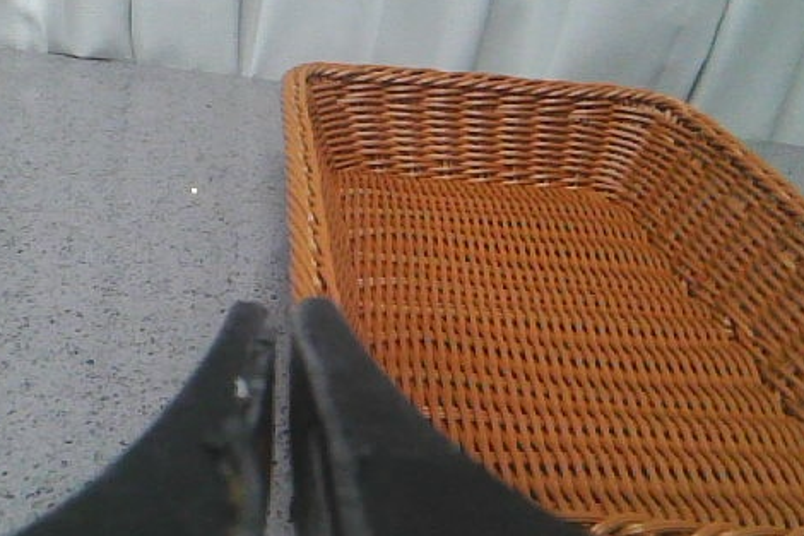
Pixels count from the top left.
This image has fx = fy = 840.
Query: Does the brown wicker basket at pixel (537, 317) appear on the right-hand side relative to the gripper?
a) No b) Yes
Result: b) Yes
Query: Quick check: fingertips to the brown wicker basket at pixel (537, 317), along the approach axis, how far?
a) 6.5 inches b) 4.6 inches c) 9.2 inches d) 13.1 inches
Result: c) 9.2 inches
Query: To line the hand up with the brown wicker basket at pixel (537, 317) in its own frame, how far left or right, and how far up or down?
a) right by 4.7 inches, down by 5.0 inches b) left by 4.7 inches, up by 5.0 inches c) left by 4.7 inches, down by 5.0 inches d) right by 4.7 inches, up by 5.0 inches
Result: a) right by 4.7 inches, down by 5.0 inches
